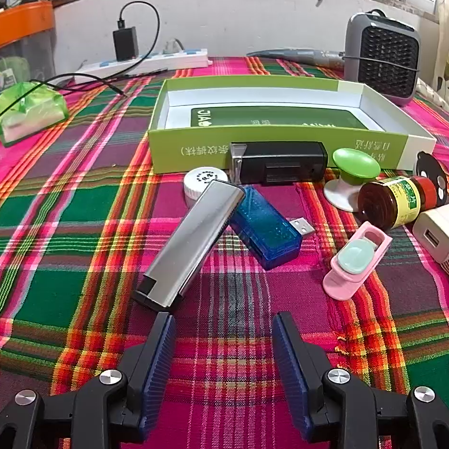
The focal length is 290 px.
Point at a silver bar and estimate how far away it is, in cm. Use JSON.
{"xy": [192, 243], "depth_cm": 13.9}
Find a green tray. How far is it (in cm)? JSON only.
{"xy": [192, 141], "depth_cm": 18.9}
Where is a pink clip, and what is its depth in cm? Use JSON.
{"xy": [357, 259], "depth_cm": 12.4}
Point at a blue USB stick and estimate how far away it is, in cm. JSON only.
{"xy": [266, 231], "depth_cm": 14.9}
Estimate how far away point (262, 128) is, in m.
0.186
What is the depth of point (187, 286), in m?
0.135
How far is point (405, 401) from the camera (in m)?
0.065
